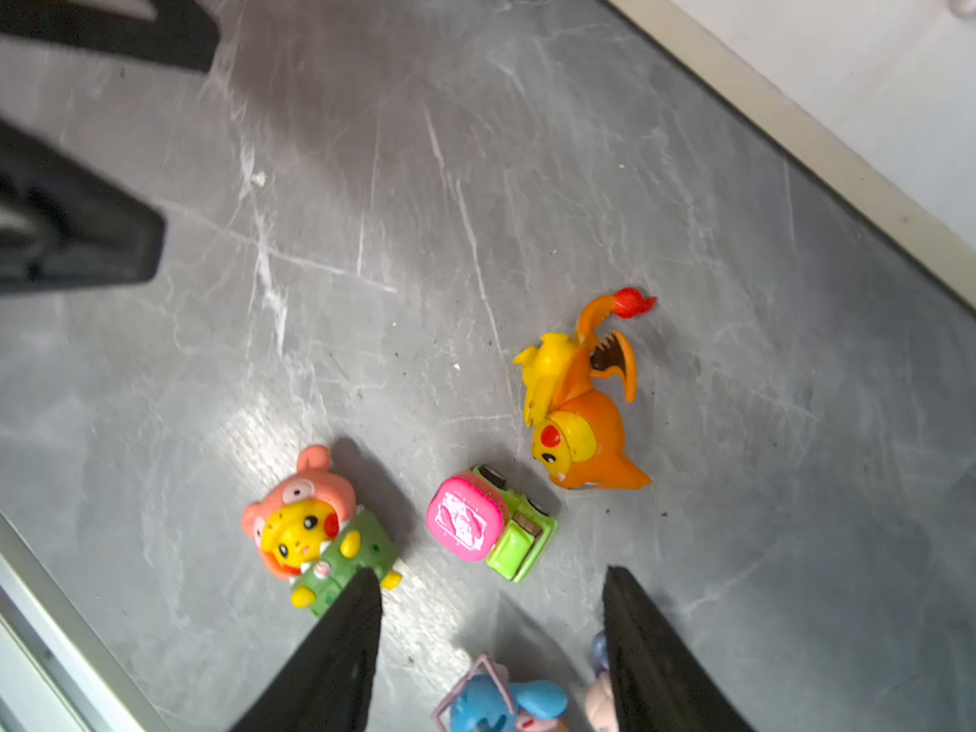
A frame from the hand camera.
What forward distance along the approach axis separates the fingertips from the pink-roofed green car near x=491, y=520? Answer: approximately 2 inches
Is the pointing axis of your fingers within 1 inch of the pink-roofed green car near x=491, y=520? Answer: no
